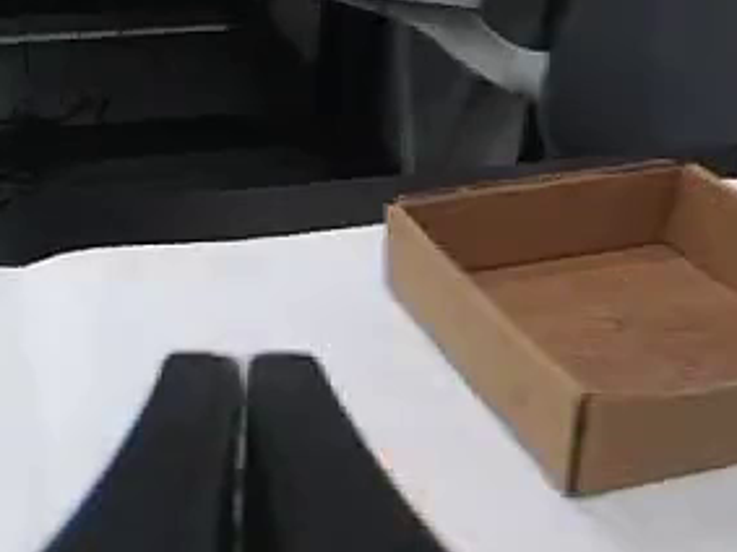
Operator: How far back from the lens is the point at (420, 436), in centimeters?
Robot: Roughly 47.9 cm
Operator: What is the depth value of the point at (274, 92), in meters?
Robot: Roughly 2.596 m
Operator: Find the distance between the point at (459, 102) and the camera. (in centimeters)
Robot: Roughly 189.6 cm
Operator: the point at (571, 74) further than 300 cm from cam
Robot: No
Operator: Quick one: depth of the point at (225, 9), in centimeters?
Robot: Roughly 303.1 cm
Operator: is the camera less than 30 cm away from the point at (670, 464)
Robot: No
